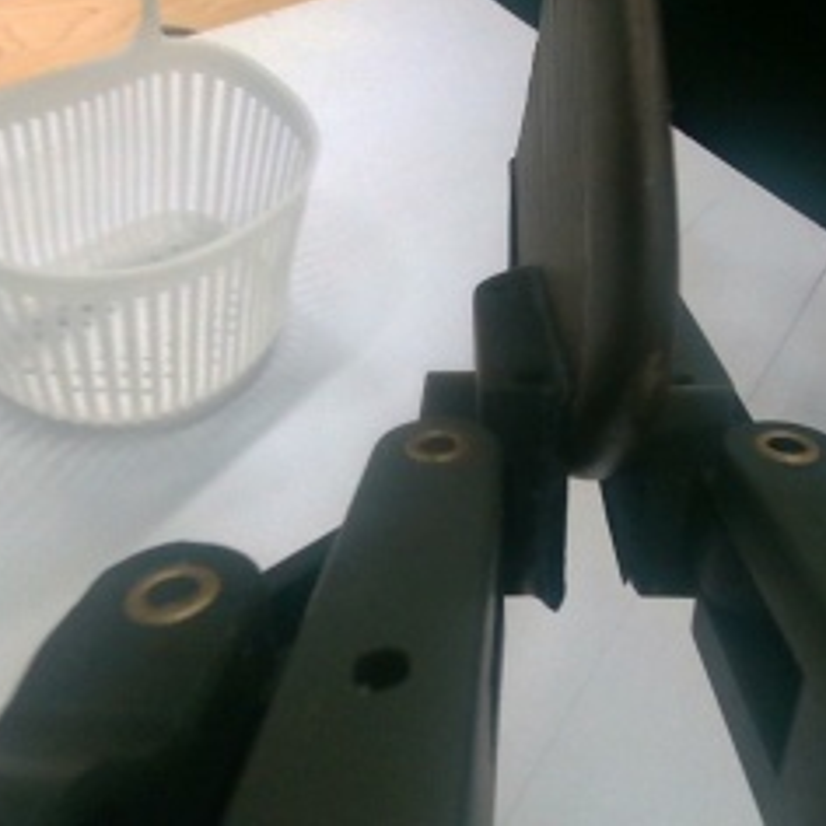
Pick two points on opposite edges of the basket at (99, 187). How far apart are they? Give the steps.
Actual size ≈ 13.2 cm
Opposite edges: (49, 414), (115, 56)
Apparent size = √((115 − 49)² + (414 − 56)²) = 364 px
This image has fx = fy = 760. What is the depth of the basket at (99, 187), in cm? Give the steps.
Distance = focal length × actual size / apparent size = 760 × 13.2 / 364 = 27.6 cm
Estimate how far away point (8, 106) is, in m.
0.25
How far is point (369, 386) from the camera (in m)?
0.34
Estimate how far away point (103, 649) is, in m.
0.06
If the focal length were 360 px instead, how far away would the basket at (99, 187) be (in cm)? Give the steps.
Distance = focal length × actual size / apparent size = 360 × 13.2 / 364 = 13.1 cm
